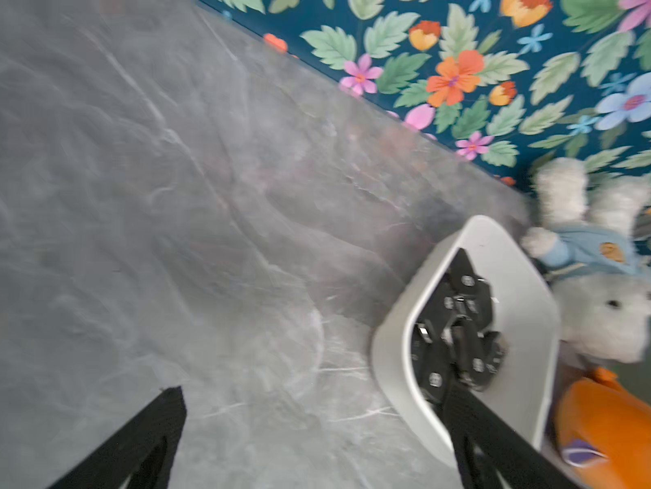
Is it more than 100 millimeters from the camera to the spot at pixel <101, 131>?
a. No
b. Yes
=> b
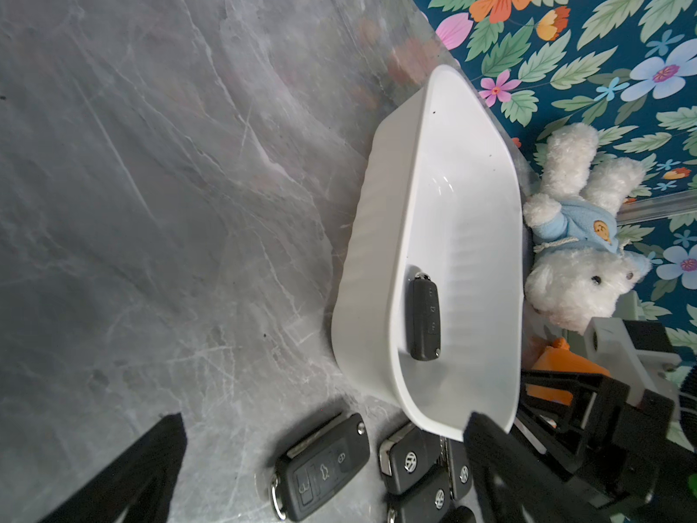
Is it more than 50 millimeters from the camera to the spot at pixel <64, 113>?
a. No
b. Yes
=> b
